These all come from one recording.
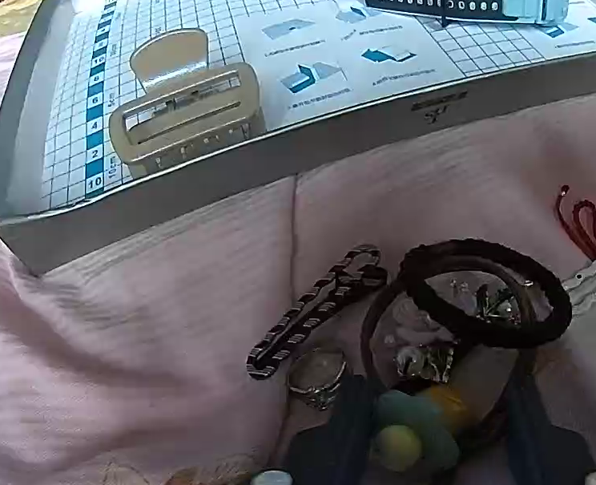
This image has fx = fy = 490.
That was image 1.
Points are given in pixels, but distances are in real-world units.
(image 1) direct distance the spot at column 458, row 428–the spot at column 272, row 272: 3.4 in.
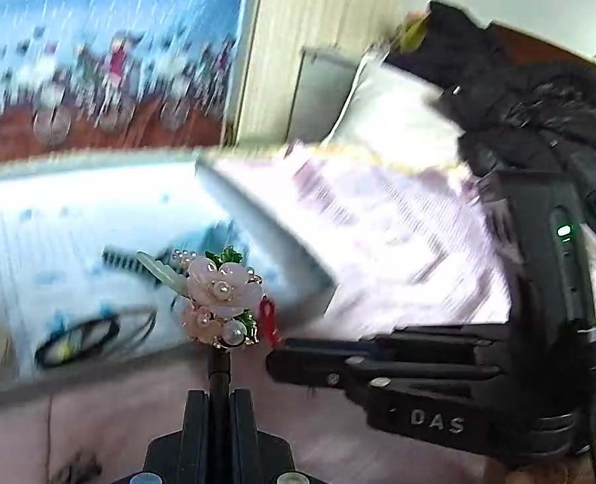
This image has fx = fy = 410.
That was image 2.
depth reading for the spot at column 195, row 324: 5.0 in.
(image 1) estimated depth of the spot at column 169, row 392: 5.9 in.
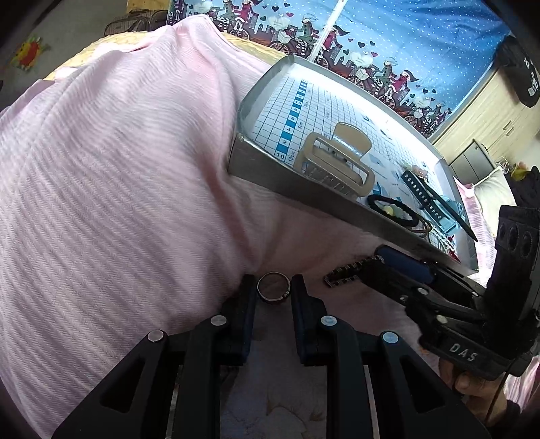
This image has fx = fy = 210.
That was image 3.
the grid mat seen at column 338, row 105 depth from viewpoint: 9.6 in.
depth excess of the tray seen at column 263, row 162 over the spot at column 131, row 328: 2.3 in.
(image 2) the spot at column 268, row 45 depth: 48.2 in.
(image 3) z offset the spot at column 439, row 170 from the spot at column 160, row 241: 8.1 in.
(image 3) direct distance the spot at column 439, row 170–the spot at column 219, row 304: 17.2 in.
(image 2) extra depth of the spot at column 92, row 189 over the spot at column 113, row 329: 5.5 in.
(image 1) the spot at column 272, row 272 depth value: 6.7 in.
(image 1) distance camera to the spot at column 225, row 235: 7.1 in.
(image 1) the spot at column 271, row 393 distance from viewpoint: 5.8 in.
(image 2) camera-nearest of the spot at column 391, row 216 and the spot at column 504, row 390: The spot at column 504, row 390.
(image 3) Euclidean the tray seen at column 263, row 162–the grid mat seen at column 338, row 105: 8.1 in.
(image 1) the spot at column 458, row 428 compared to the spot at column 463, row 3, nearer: The spot at column 458, row 428.
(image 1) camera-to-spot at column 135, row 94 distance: 9.4 in.
